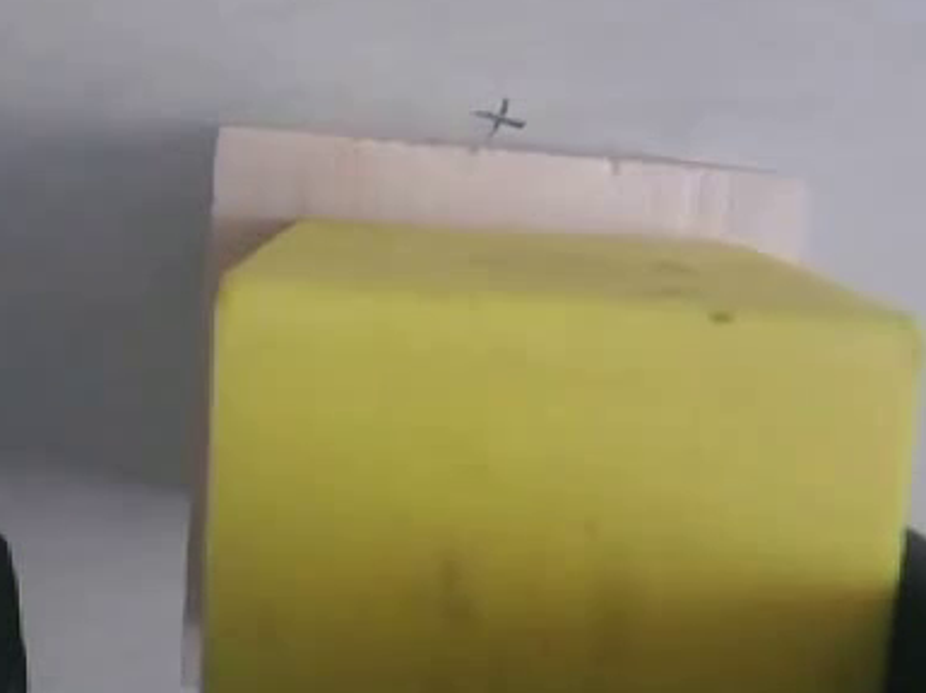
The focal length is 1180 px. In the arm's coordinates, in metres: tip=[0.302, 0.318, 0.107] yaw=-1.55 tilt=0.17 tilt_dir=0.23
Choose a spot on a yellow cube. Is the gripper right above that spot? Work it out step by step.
Yellow cube: pixel (559, 499)
Spot straight below the gripper: (422, 617)
Offset right in the image ≈ 0.011 m
Offset up in the image ≈ 0.020 m
Image right, in the arm's axes = (cos(yaw), sin(yaw)) = (cos(-1.55), sin(-1.55)) = (0.021, -1.000)
Image up, in the arm's axes = (-sin(yaw), cos(yaw)) = (1.000, 0.021)
Move = offset right × image right + offset up × image up = 0.011 × (0.021, -1.000) + 0.020 × (1.000, 0.021) = (0.020, -0.011) m
New position = tip + move = (0.302, 0.318) + (0.020, -0.011) = (0.322, 0.307) m
Distance to move = √(0.020² + (-0.011)²) = 0.023 m
Lined up (within 0.02 m)? 0.023 ≥ 0.02, so no
